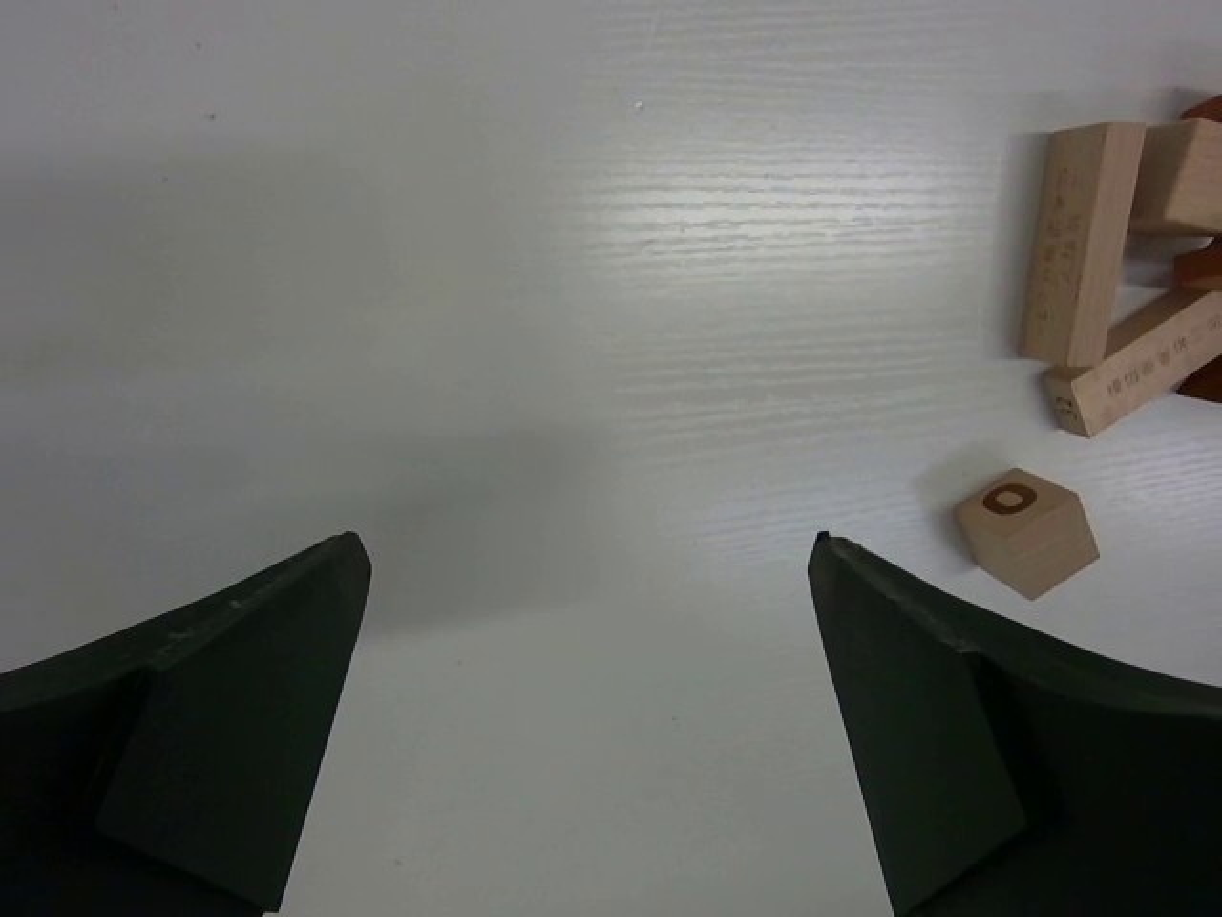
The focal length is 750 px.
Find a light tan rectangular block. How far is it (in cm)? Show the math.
Location: (1177, 201)
Edges: (1176, 125), (1176, 234)
Apparent size = 234 - 125 = 109 px
Actual size: about 3.3 cm
Depth = focal length * actual size / apparent size = 750 * 3.3 / 109 = 22.7 cm
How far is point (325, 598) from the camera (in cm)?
12.9
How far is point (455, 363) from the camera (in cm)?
22.9
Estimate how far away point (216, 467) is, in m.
0.225
